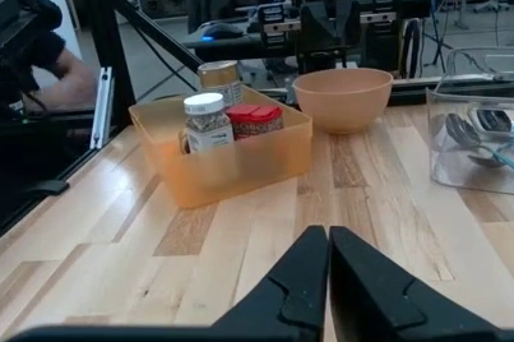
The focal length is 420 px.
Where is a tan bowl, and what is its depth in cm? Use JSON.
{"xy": [343, 96], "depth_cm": 56.7}
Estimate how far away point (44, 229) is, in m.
0.455
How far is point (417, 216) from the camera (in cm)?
41.6
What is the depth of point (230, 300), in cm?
33.2
